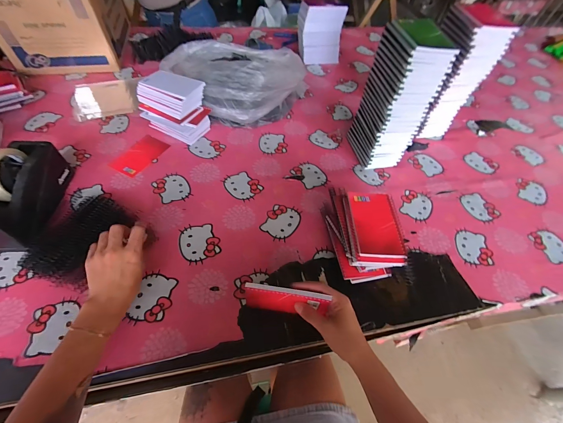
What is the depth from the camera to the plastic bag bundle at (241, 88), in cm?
76.6
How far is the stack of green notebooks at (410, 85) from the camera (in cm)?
59.6
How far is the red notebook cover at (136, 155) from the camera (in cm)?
64.8
